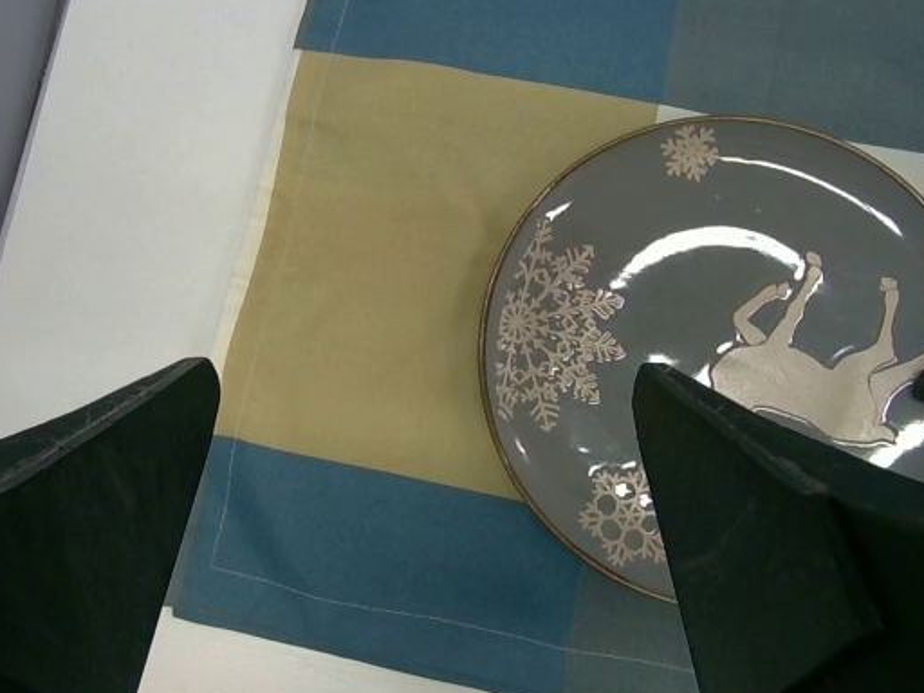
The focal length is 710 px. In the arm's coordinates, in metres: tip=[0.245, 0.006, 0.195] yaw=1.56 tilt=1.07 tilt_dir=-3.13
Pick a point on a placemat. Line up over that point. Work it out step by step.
Placemat: at (388, 266)
Where the gripper would land: (453, 402)
Error right in the image ~ -0.032 m
Error up in the image ~ 0.063 m
Image right, in the arm's axes = (cos(yaw), sin(yaw)) = (cos(1.56), sin(1.56)) = (0.011, 1.000)
Image up, in the arm's axes = (-sin(yaw), cos(yaw)) = (-1.000, 0.011)
Move = error right * image right + error up * image up = -0.032 * (0.011, 1.000) + 0.063 * (-1.000, 0.011) = (-0.063, -0.031) m
Target = tip + move = (0.245, 0.006) + (-0.063, -0.031) = (0.182, -0.025) m
Distance to move = sqrt((-0.063)**2 + (-0.031)**2) = 0.070 m
Lined up before moving (within 0.02 m)? 0.070 >= 0.02, so no
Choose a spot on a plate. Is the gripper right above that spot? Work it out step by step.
Plate: at (729, 304)
Where the gripper would land: (453, 402)
Error right in the image ~ 0.125 m
Error up in the image ~ 0.044 m
Image right, in the arm's axes = (cos(yaw), sin(yaw)) = (cos(1.56), sin(1.56)) = (0.011, 1.000)
Image up, in the arm's axes = (-sin(yaw), cos(yaw)) = (-1.000, 0.011)
Move = error right * image right + error up * image up = 0.125 * (0.011, 1.000) + 0.044 * (-1.000, 0.011) = (-0.043, 0.125) m
Target = tip + move = (0.245, 0.006) + (-0.043, 0.125) = (0.202, 0.131) m
Distance to move = sqrt((-0.043)**2 + 0.125**2) = 0.132 m
Lined up (within 0.02 m)? 0.132 >= 0.02, so no
